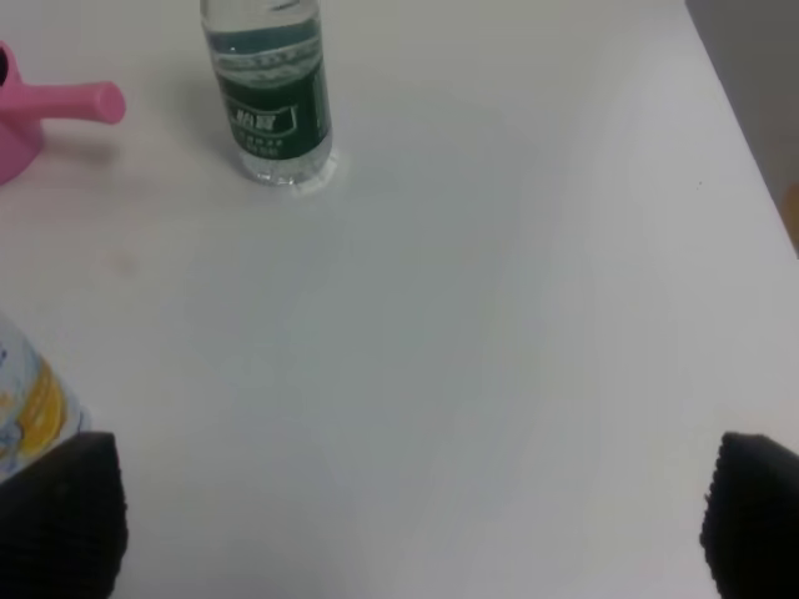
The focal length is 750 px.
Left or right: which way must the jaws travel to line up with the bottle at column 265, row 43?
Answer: Left
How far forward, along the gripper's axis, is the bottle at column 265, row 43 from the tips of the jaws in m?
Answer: 0.313m
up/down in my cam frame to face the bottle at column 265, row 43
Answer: Up
